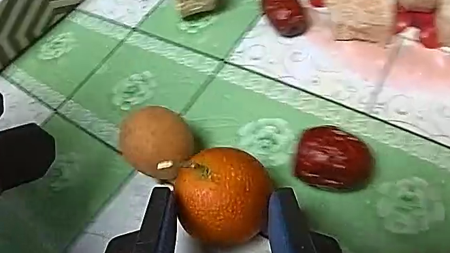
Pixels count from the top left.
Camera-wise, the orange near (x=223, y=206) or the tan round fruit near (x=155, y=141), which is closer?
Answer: The closer one is the orange.
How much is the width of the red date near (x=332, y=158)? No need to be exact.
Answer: Something like 3 cm.
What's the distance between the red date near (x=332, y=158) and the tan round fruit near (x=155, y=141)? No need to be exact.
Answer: The distance is about 6 cm.
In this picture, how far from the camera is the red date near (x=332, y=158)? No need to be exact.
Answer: 13 cm from the camera.
